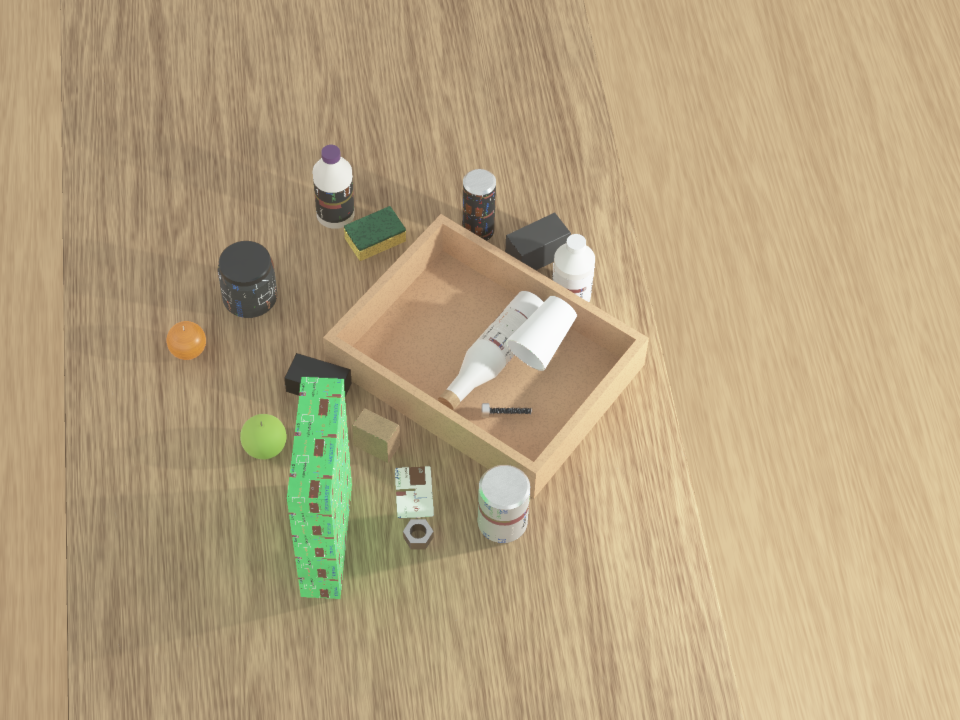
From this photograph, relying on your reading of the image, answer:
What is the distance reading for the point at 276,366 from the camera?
2.879 meters

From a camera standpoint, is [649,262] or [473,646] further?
[649,262]

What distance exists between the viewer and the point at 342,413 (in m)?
2.535

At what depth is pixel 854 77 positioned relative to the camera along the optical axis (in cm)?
442.6

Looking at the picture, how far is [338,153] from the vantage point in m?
2.914

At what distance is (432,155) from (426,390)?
0.474 m

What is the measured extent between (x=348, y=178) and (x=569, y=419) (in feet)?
1.737

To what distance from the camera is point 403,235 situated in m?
3.000

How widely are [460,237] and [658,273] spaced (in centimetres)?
122.9

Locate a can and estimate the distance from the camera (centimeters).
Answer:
(479, 203), 292.7 centimeters

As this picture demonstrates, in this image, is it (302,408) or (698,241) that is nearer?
(302,408)

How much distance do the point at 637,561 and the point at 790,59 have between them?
6.867 ft

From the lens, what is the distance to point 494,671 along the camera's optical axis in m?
2.603

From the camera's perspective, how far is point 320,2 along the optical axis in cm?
331.0

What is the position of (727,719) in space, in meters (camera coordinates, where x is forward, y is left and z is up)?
(2.570, -0.345, -0.502)

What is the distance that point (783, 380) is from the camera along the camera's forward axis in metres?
3.944

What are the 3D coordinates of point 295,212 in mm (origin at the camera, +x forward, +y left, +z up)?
(3047, 305, 244)

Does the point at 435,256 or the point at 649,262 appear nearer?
the point at 435,256

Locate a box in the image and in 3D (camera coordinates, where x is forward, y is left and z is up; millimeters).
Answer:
(320, 487), at (2425, 210, -168)
